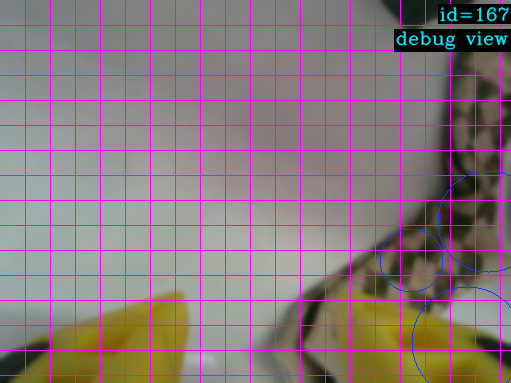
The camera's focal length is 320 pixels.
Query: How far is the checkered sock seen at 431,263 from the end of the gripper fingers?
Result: Around 17.0 cm
